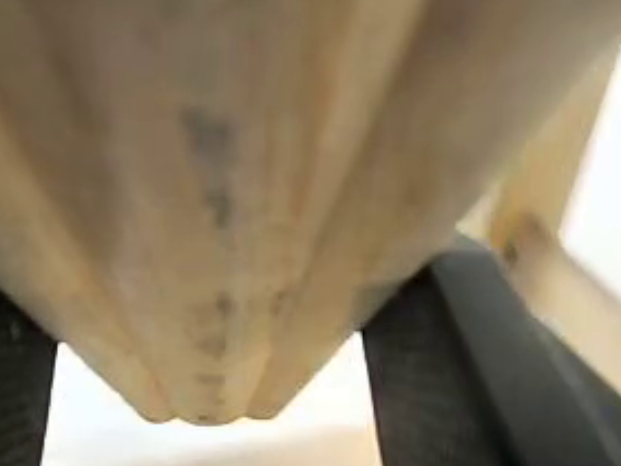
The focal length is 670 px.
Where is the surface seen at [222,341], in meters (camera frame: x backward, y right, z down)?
(-0.076, -0.010, 0.012)

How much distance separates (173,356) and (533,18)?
0.056 meters

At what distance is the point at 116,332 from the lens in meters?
0.074

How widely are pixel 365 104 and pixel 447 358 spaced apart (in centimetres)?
2.9

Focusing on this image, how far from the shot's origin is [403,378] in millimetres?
78

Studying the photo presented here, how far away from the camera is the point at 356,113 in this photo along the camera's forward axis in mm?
49

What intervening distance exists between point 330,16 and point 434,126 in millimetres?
15

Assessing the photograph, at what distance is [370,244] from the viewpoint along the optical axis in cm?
6.4

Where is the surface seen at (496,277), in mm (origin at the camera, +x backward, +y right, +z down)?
(-73, 19, 4)

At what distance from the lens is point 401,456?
0.263 ft

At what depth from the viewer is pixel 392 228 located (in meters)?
0.062

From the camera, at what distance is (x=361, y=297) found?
0.246ft

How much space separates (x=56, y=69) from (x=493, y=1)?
0.028m

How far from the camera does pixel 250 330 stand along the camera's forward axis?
0.075 m

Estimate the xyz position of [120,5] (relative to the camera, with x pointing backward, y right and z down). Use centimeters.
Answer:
(-3.7, -1.1, -1.3)

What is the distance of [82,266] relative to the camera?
6.1 centimetres
